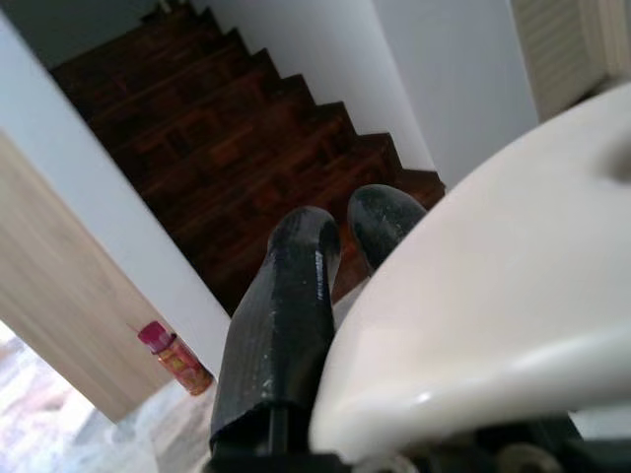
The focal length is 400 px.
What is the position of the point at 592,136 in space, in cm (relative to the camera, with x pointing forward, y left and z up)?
(7.8, -5.4, 1.8)

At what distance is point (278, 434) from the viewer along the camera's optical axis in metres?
0.080

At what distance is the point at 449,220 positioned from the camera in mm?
86

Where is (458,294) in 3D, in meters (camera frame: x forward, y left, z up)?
(0.069, -0.025, -0.011)

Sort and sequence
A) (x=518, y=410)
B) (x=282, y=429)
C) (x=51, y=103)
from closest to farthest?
(x=518, y=410), (x=282, y=429), (x=51, y=103)

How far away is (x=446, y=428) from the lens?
62mm

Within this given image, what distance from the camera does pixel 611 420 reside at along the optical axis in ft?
0.274

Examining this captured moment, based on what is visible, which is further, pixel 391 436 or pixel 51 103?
pixel 51 103

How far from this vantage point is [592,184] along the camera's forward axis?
6.7 cm

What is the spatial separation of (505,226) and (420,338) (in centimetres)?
2.6

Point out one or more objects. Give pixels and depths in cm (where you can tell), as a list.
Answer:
- white casing (474, 326): 6.2 cm
- red can (175, 357): 138.3 cm
- wood panel (60, 296)

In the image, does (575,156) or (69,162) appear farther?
(69,162)

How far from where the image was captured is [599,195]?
0.065m

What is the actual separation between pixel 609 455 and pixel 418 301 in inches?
2.90

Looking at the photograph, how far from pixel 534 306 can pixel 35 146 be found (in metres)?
1.118

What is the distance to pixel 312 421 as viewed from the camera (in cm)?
8.0

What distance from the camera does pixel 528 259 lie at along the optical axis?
6.3cm

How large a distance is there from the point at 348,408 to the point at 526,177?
0.056 m
